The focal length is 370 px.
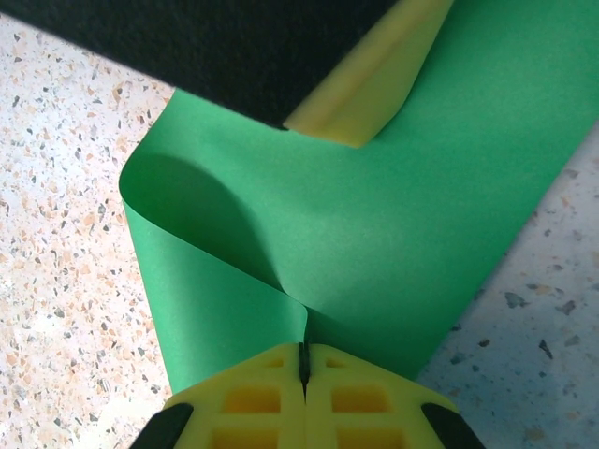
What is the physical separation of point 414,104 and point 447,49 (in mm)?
13

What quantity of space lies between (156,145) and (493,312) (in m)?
0.099

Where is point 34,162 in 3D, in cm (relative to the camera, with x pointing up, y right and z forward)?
(2.3, -9.4, 12.8)

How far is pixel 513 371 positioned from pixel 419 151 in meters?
0.054

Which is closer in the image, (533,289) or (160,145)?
(533,289)

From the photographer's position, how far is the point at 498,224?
0.258ft

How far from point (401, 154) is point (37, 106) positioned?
4.93 inches

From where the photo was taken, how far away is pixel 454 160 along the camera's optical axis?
0.080 metres

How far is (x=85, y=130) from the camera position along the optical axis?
0.120 meters

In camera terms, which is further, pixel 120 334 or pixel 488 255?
pixel 120 334

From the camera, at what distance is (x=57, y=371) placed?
129 millimetres

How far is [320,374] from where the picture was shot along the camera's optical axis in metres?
0.073

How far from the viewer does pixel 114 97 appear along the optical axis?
11.5 centimetres

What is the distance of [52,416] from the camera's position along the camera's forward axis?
0.430 ft

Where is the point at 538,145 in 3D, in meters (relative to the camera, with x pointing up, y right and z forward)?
(0.017, 0.049, 0.075)

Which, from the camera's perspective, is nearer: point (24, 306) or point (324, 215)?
point (324, 215)

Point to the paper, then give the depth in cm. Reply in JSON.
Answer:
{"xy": [412, 187], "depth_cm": 8.4}

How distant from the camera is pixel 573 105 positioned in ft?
0.239
